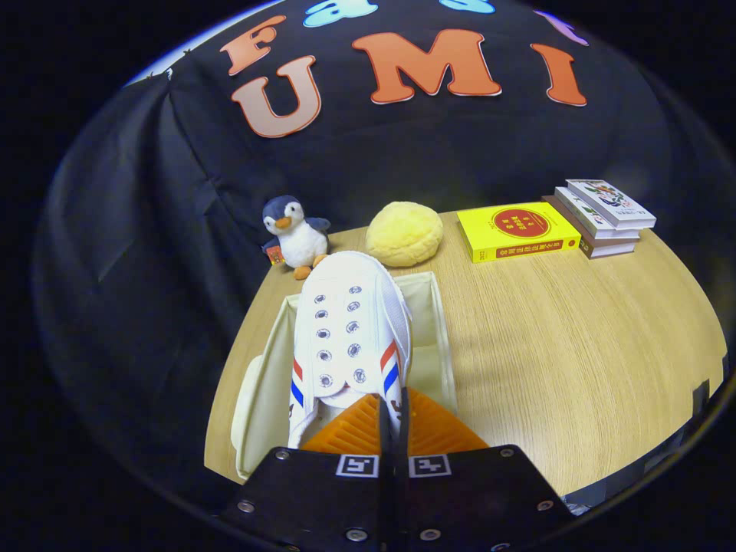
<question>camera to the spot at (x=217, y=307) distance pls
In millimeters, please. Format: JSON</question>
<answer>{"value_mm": 905}</answer>
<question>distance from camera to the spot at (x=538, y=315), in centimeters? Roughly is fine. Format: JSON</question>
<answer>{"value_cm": 35}</answer>
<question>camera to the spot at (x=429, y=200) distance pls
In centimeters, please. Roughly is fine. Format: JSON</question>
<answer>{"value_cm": 75}</answer>
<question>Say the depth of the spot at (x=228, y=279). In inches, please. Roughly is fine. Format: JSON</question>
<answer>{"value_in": 37}</answer>
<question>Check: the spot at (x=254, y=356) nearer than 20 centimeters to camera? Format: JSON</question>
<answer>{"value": false}</answer>
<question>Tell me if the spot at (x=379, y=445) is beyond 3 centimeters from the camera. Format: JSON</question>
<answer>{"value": true}</answer>
